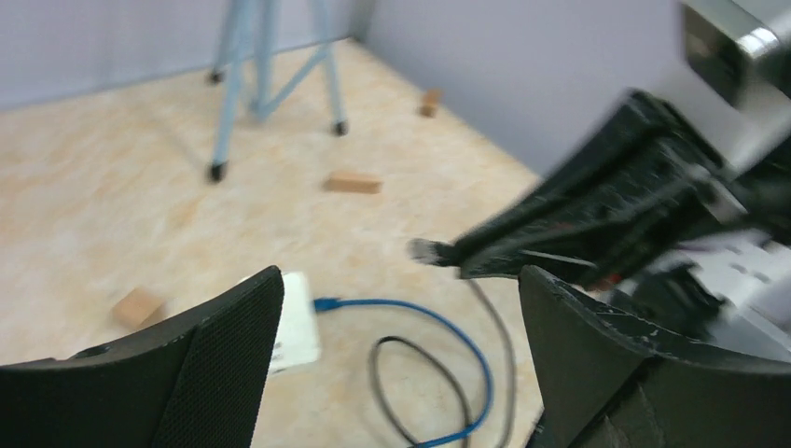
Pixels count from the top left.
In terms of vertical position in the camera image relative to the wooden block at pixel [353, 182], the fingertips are further down.
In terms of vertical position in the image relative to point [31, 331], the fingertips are further up.
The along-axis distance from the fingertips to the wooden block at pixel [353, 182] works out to 32.8 centimetres.
